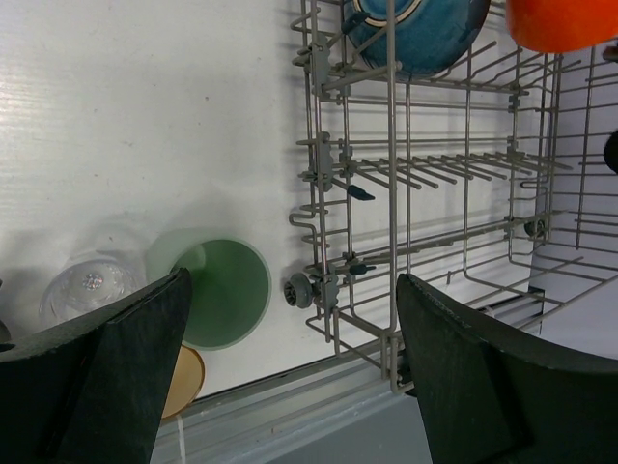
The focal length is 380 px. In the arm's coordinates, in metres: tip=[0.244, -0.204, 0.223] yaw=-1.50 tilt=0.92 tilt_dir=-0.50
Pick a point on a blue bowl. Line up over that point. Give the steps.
Blue bowl: pixel (436, 31)
Spot straight below the gripper: (159, 224)
Offset right in the picture ~ 0.168 m
Offset up in the picture ~ 0.149 m
Picture right, in the arm's axes = (cos(yaw), sin(yaw)) = (cos(-1.50), sin(-1.50)) = (0.071, -0.997)
Picture up, in the arm's axes = (-sin(yaw), cos(yaw)) = (0.997, 0.071)
Move = offset right * picture right + offset up * picture up = 0.168 * (0.071, -0.997) + 0.149 * (0.997, 0.071) = (0.160, -0.157) m
Goal = tip + move = (0.244, -0.204) + (0.160, -0.157) = (0.404, -0.361) m
Length of the move = sqrt(0.160**2 + (-0.157)**2) = 0.224 m
Already lined up (within 0.02 m)? 0.224 >= 0.02, so no
